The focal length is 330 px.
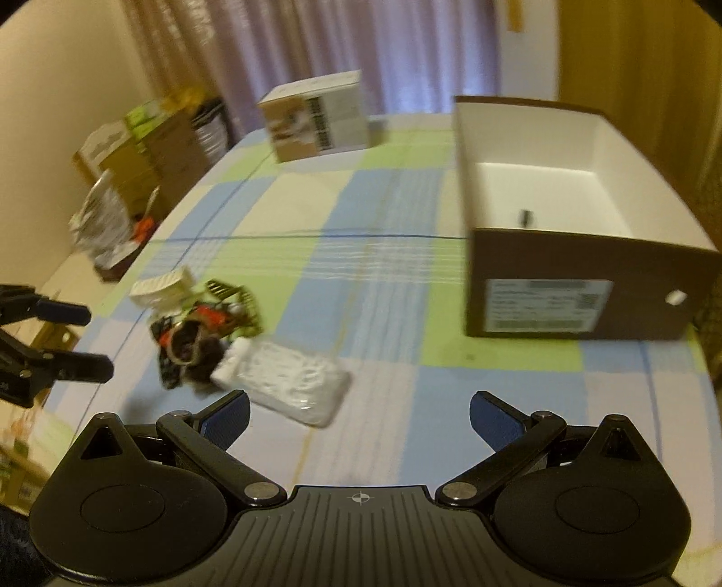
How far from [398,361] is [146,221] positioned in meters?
1.17

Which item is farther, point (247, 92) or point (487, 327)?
point (247, 92)

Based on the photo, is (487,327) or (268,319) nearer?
(487,327)

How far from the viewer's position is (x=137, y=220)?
109.6 centimetres

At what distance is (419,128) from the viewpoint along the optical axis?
0.61 m

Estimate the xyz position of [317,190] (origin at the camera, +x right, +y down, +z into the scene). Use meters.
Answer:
(-0.063, -0.188, 0.505)

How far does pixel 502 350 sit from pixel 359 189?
0.32m

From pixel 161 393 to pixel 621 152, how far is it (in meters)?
0.65

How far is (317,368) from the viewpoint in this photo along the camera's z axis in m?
0.27

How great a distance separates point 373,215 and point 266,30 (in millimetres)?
1396

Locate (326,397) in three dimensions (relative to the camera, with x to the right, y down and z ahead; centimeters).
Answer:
(-2.5, 6.9, 26.2)

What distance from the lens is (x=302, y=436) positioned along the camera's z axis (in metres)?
0.26

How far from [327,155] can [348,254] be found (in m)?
0.30

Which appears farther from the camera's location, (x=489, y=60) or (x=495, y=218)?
(x=489, y=60)

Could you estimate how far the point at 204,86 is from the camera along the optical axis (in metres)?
1.38

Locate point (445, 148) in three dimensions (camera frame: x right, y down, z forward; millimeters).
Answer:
(154, -286, 535)

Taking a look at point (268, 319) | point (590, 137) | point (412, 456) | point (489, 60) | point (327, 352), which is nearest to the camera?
point (412, 456)

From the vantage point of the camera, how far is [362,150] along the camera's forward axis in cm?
57.6

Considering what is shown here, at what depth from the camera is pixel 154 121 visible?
1.12 m

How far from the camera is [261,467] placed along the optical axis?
243 mm

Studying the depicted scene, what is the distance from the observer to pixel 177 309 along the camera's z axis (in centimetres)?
38.1

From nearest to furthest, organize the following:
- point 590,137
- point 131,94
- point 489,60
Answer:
point 590,137
point 489,60
point 131,94

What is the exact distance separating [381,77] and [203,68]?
37.18 inches
